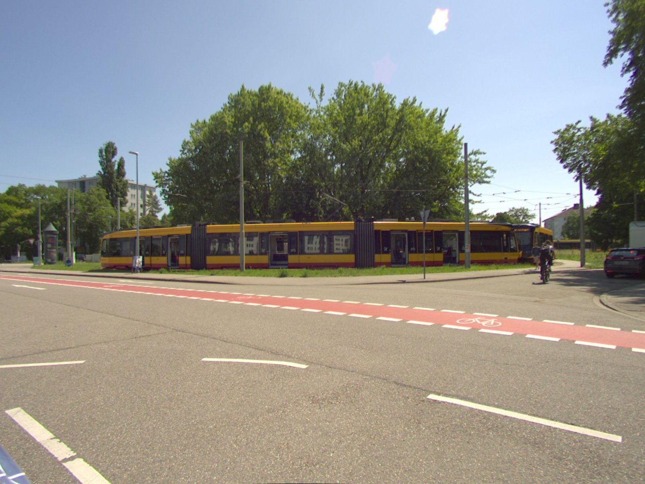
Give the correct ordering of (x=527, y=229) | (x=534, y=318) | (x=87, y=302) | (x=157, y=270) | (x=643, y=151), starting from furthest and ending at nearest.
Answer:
(x=527, y=229) > (x=157, y=270) > (x=643, y=151) > (x=87, y=302) > (x=534, y=318)

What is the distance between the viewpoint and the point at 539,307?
33.3 feet

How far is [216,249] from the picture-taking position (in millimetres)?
29889

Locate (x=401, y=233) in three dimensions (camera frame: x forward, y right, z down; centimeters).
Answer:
(2804, 544, -55)

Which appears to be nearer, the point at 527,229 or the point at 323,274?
the point at 323,274

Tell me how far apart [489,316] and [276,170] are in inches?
1305

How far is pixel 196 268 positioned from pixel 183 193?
61.6ft

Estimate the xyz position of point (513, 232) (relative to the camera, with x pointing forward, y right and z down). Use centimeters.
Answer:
(3113, 1440, -74)

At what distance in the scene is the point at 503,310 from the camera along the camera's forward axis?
9503mm

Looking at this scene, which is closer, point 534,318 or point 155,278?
point 534,318

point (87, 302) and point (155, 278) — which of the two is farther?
point (155, 278)

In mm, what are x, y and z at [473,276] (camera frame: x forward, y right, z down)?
(21440, 7845, 1773)

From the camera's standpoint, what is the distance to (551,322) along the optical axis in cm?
806

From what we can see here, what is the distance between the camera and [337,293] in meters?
14.1

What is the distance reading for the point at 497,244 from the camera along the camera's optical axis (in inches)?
1209

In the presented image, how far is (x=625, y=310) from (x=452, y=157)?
114 ft

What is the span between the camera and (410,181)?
39.3 meters

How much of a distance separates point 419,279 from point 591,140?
1825 cm

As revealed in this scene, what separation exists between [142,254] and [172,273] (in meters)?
6.92

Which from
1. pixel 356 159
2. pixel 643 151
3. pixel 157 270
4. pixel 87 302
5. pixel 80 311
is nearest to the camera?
pixel 80 311

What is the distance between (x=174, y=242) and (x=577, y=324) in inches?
1187

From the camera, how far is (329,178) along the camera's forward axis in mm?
45811

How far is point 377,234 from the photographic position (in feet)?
87.8
